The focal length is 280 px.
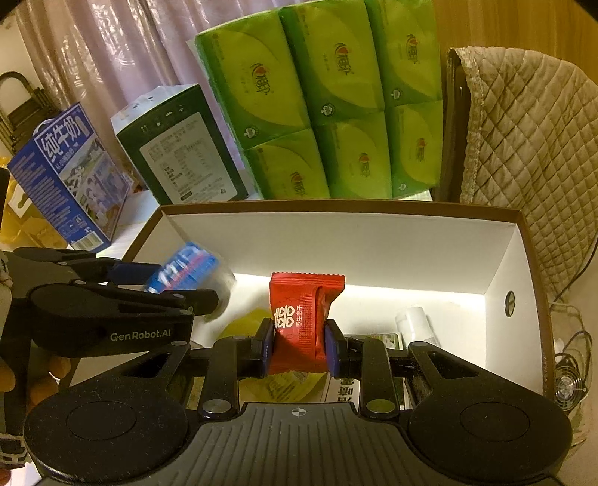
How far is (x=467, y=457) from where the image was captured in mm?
37

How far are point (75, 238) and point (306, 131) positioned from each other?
1.639 ft

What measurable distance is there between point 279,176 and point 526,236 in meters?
0.254

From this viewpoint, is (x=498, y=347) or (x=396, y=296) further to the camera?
(x=396, y=296)

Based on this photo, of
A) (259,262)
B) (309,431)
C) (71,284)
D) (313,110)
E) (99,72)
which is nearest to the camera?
(309,431)

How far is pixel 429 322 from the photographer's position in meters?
0.245

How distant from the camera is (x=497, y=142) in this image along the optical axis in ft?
1.036

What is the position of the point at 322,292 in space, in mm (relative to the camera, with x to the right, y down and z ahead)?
(13, 18, 147)

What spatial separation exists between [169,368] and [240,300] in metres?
0.250

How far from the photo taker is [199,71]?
3.458ft

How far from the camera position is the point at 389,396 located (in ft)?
0.202

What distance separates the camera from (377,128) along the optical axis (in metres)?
0.281

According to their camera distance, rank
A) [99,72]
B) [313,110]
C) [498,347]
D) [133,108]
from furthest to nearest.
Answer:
[99,72] → [133,108] → [313,110] → [498,347]

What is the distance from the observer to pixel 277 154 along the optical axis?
0.941 feet

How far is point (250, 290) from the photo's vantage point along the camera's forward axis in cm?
32.4

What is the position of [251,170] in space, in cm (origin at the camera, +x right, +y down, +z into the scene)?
(-5.2, -10.0, 30.2)

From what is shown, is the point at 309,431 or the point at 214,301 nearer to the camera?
the point at 309,431

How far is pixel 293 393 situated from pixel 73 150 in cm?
57.8

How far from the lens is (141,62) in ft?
3.205

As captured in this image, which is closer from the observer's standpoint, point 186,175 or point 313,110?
point 313,110

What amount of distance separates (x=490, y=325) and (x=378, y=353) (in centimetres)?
19.9

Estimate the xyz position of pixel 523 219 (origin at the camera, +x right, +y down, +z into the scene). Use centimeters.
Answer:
(16.3, -2.9, 15.3)

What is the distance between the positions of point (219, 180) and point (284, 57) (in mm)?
222
